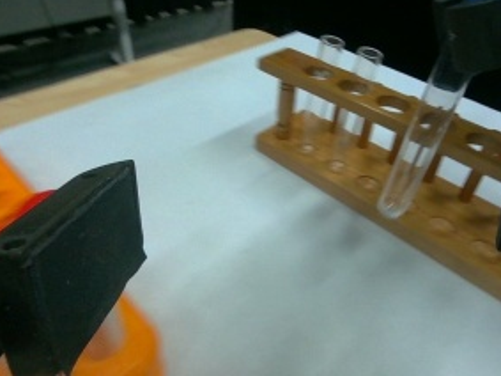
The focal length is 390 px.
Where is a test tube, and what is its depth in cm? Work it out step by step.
Pixel: (448, 80)
Opposite edges: (408, 129), (438, 143)
Apparent size = √((438 - 408)² + (143 - 129)²) = 33 px
Physical size ≈ 1.3 cm
Distance from the camera = focal length × physical size / apparent size = 390 × 1.3 / 33 = 15.4 cm
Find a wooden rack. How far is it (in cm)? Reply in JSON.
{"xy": [448, 224], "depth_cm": 26.6}
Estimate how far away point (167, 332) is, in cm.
20.8
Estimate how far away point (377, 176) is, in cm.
30.0
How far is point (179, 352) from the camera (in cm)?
20.0
